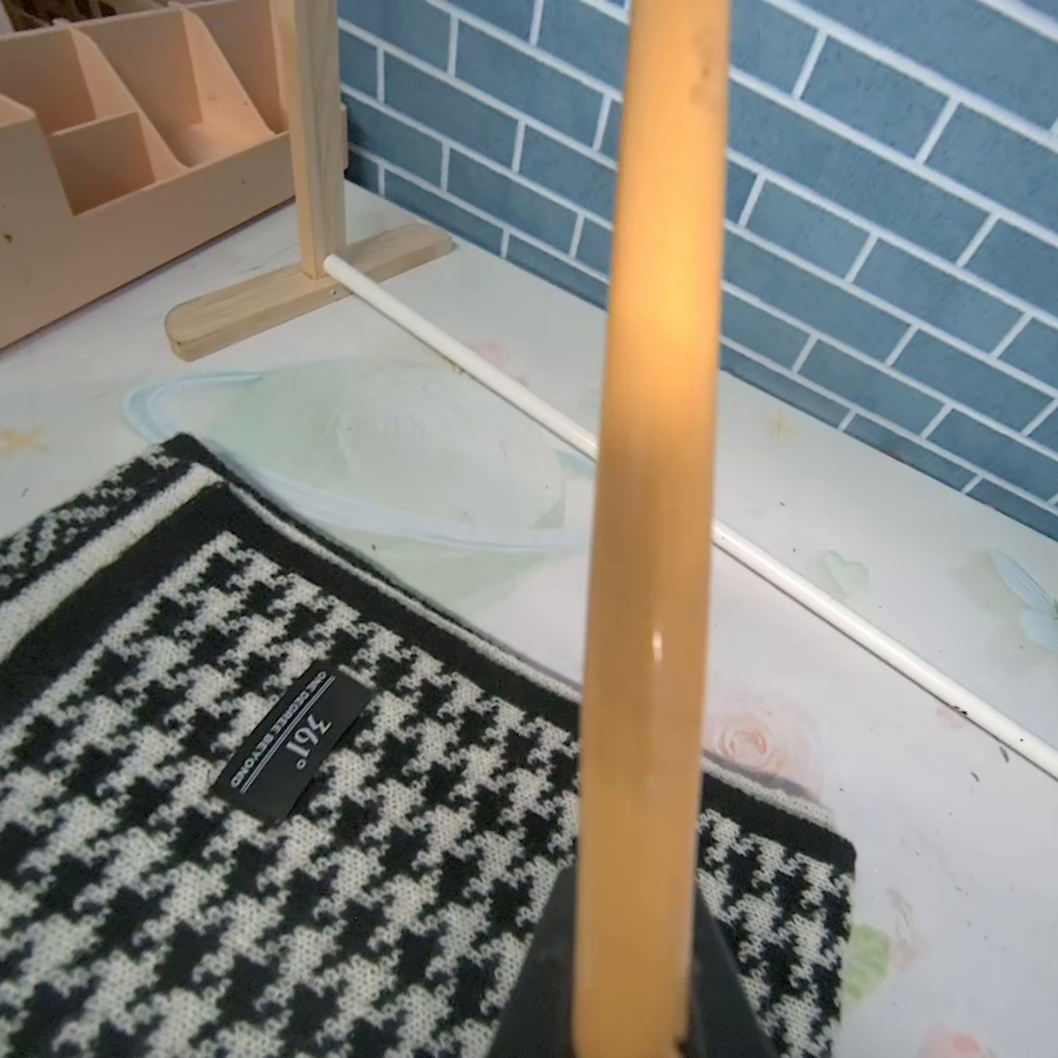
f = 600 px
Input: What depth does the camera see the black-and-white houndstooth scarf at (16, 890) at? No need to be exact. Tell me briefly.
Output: It's roughly 182 millimetres from the lens.
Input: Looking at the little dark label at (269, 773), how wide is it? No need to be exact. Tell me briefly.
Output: About 27 millimetres.
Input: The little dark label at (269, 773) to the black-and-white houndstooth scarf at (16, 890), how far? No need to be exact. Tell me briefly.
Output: My estimate is 71 millimetres.
